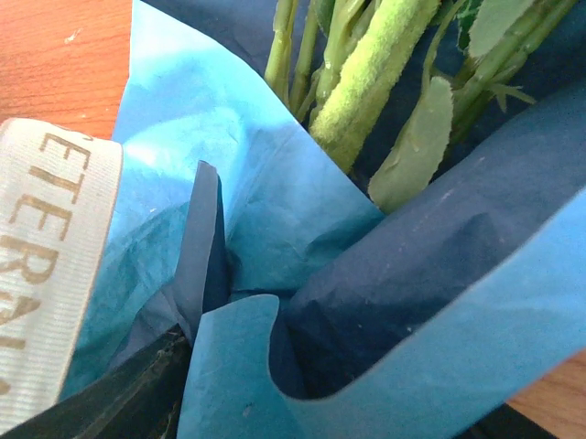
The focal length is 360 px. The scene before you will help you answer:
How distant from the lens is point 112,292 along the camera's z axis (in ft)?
0.349

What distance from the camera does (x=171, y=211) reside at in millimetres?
111

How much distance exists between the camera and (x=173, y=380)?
72 millimetres

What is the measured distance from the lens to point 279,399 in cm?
6.2

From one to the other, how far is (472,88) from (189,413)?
0.097 meters

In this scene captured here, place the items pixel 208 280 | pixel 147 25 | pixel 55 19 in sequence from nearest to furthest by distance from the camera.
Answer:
1. pixel 208 280
2. pixel 147 25
3. pixel 55 19

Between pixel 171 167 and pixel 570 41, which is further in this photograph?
pixel 171 167

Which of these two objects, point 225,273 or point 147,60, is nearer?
point 225,273

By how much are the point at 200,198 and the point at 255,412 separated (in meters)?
0.047

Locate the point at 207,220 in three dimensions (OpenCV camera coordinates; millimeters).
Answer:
(-19, 1, 82)

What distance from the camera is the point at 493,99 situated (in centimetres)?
9.1

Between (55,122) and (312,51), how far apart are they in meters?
0.117

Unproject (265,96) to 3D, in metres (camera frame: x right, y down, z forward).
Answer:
(-0.007, -0.031, 0.092)

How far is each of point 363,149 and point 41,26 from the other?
6.21 inches

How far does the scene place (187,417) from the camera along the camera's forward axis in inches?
2.60

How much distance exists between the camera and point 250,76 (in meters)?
0.094

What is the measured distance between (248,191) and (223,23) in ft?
0.230

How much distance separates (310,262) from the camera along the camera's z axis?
87mm

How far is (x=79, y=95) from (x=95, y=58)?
0.017 meters

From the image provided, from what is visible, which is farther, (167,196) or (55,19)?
(55,19)

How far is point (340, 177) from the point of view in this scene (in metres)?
0.084

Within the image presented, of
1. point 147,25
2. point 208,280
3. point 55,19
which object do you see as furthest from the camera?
point 55,19

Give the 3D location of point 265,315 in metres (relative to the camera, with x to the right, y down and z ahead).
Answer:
(-0.006, 0.020, 0.074)
